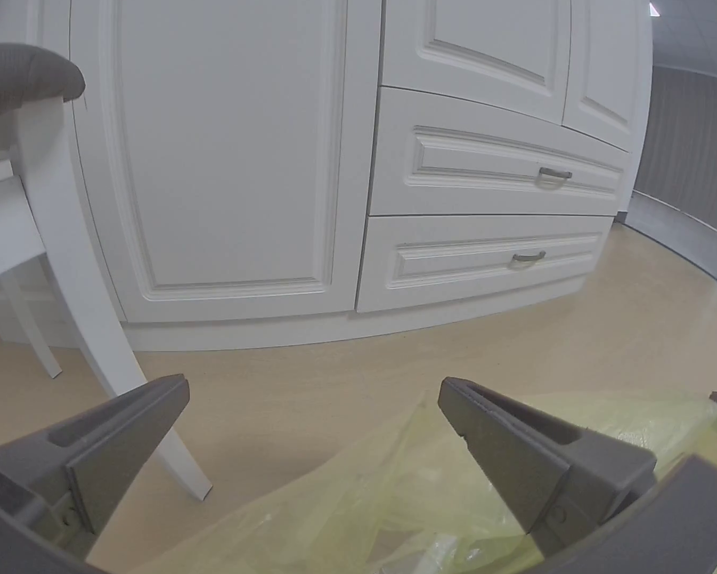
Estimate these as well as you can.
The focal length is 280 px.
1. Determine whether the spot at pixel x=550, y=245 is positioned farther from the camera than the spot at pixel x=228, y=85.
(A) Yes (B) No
(A)
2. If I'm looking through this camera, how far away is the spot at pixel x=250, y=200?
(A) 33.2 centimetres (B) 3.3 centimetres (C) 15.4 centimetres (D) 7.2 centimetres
(A)
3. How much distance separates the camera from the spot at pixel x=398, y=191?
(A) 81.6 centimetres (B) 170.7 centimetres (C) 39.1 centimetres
(C)
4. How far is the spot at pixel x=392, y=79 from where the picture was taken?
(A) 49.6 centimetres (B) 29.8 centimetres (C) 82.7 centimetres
(B)
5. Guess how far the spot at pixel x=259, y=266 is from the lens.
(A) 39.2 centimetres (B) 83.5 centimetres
(A)
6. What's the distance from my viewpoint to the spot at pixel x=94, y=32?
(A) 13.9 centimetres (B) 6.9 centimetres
(A)
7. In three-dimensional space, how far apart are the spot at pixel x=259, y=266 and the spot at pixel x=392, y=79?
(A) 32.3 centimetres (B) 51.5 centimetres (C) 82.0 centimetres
(A)
